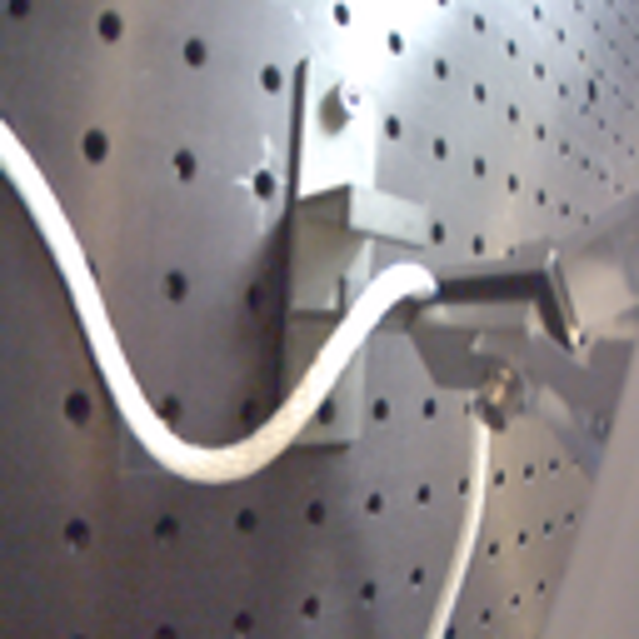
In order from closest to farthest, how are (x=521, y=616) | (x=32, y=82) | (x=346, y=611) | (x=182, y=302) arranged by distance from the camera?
(x=32, y=82) → (x=182, y=302) → (x=346, y=611) → (x=521, y=616)

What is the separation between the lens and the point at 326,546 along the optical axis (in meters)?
0.164

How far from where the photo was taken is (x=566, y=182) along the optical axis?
25.2cm

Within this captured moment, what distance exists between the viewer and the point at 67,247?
111 millimetres

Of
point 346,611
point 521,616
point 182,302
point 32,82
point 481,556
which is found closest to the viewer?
point 32,82

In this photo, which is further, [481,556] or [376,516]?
[481,556]

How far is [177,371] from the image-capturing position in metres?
0.134

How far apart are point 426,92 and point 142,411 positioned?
13.3 centimetres

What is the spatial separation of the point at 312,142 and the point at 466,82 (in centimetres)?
8.6

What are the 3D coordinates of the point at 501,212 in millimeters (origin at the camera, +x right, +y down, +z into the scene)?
(76, -36, 216)

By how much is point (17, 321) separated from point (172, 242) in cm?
4.3

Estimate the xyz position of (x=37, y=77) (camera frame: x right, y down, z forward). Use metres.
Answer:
(-0.070, -0.045, 0.109)

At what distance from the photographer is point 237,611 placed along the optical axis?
0.145 metres

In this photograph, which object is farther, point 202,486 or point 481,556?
point 481,556

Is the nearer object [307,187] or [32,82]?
[32,82]

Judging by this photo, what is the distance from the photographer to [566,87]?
25.5 centimetres

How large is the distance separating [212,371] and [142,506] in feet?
0.109

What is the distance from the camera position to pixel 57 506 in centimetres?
11.5

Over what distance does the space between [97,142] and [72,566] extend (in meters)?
0.085

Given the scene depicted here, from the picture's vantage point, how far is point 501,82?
8.53 inches

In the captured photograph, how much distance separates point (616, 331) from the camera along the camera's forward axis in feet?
0.924

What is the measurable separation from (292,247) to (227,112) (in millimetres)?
35

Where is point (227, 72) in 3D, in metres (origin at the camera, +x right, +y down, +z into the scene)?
(-0.027, -0.053, 0.140)
